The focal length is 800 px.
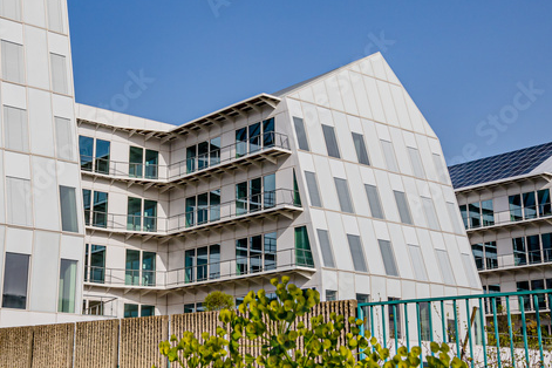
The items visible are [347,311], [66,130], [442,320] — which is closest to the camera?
[442,320]

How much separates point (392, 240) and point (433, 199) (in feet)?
19.1

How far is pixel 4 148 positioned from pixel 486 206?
35215 mm

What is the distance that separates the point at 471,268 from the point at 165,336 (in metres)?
38.4

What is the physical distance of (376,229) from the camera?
44.3 metres

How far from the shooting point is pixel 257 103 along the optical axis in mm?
44187

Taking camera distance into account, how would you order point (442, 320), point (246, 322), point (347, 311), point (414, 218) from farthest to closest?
point (414, 218), point (347, 311), point (442, 320), point (246, 322)

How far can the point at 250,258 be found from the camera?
1719 inches

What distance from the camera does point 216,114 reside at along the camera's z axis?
1816 inches

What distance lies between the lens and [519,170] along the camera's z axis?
186 feet

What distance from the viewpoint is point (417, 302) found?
29.2ft

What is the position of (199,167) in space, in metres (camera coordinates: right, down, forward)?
(-4.62, -1.03, 48.09)

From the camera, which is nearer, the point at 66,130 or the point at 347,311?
the point at 347,311

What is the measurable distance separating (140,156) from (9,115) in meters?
15.3

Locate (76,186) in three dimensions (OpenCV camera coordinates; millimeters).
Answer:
(-9121, 151, 35922)

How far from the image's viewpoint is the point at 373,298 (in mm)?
41636

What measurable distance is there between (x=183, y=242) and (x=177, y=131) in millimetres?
6860

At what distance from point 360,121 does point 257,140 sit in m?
6.67

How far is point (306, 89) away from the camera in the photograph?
147 feet

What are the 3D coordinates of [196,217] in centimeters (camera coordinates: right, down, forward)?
(-474, 198, 4726)

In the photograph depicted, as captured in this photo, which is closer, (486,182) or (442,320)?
(442,320)

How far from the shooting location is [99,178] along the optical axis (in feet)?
154

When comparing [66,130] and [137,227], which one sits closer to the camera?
[66,130]
